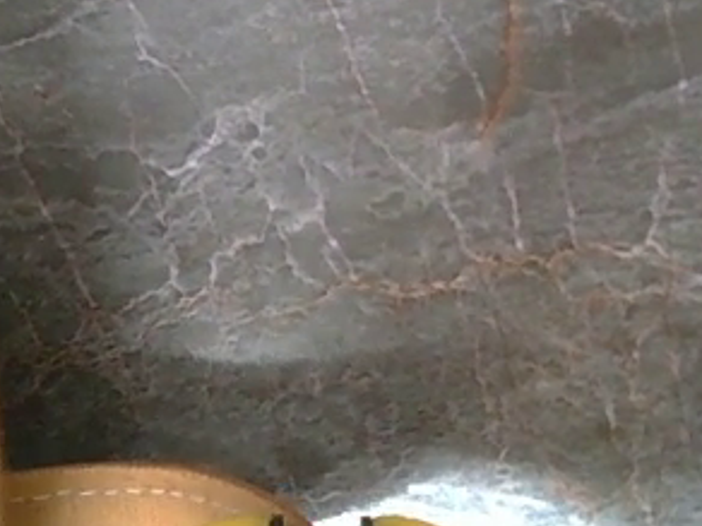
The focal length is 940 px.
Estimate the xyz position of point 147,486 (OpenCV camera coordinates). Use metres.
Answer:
(-0.026, 0.028, 0.119)

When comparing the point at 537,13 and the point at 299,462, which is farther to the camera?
the point at 299,462

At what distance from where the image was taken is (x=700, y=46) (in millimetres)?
94

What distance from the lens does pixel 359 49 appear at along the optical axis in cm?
10.3

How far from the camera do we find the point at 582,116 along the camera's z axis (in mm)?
99

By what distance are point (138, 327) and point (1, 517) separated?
0.089 feet

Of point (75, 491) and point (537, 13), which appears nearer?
point (537, 13)

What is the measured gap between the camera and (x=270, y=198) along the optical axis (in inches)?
4.33

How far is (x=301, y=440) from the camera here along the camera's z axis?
0.117 m

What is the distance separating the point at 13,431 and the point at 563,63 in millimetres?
86

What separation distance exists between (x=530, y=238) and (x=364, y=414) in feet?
0.096

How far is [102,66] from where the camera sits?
11.1 cm

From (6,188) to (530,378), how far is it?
6.9 cm

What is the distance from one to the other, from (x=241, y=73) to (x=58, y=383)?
4.9cm

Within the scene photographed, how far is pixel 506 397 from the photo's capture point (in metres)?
0.109

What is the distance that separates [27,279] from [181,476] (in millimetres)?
32

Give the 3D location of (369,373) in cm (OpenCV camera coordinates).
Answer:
(0.2, 1.3, 11.2)

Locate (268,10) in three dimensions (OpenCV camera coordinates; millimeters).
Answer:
(-9, -29, 104)

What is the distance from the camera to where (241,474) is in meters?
0.120

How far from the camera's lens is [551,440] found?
109 millimetres
